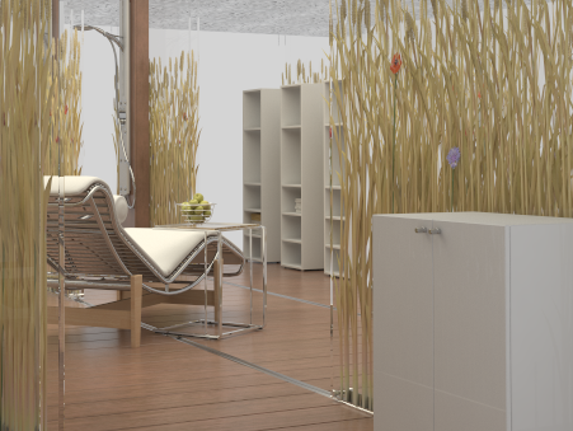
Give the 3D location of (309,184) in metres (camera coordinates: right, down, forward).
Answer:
(0.18, -0.24, 8.85)

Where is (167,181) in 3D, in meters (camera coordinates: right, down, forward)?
(-0.95, -0.27, 8.93)

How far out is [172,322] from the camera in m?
6.16

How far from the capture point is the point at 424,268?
301 centimetres

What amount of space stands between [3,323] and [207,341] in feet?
6.98

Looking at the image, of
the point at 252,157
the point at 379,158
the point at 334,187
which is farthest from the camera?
the point at 252,157

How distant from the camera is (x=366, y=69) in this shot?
3.92 metres

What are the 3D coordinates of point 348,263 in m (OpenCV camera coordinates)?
(0.22, 0.17, 4.06)

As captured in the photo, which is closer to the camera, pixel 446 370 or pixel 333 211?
pixel 446 370

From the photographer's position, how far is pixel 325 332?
19.1 ft

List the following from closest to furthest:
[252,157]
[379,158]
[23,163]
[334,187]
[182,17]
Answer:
[23,163] < [379,158] < [334,187] < [182,17] < [252,157]

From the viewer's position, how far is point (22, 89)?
3.23m

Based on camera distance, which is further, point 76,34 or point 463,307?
point 76,34

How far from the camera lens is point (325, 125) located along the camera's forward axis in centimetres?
847

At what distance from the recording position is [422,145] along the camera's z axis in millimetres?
3637

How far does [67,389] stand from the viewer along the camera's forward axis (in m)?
4.37

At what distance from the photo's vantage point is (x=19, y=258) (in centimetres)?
329

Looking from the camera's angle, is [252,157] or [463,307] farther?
[252,157]

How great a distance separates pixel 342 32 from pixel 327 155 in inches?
176

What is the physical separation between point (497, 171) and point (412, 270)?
461 millimetres

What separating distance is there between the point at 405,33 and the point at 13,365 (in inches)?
64.2

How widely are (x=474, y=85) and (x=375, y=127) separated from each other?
0.56 metres

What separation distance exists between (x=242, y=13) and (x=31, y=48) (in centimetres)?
1184
